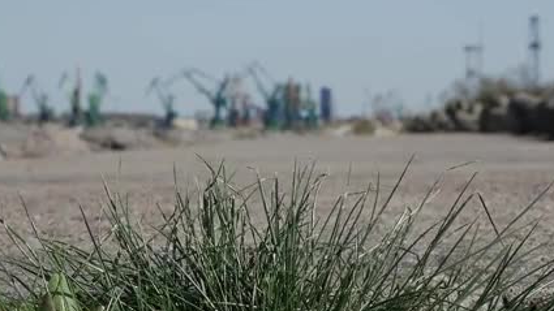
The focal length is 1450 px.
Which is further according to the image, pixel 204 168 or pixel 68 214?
pixel 204 168

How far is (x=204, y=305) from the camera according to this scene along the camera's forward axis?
14.0 ft

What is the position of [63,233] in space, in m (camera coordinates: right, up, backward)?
(-1.10, -0.40, -7.45)

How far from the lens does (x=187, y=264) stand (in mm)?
4403

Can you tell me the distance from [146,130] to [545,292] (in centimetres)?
3188

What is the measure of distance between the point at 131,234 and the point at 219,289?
1.36 ft

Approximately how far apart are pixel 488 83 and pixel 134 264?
58.5m

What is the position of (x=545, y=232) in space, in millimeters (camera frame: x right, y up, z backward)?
(1285, -368, -6944)

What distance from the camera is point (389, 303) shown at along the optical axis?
4.24 meters

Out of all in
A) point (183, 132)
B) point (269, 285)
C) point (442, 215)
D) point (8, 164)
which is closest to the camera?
point (269, 285)

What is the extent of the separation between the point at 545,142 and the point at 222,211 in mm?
22102

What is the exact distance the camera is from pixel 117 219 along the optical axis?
4.44 m

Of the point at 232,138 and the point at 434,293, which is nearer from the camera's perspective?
the point at 434,293

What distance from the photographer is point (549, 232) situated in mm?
6928

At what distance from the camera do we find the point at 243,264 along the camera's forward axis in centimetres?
429

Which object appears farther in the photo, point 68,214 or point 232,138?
point 232,138

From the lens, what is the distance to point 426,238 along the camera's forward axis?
6642 mm

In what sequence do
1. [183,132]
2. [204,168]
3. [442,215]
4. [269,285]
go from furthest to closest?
[183,132], [204,168], [442,215], [269,285]

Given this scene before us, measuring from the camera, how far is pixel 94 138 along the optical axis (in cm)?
2804

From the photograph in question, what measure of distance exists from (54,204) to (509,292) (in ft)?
17.9

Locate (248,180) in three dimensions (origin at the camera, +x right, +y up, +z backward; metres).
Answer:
(-0.24, -0.21, -12.25)

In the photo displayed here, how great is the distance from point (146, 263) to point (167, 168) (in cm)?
1107

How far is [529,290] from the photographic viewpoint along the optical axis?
414cm
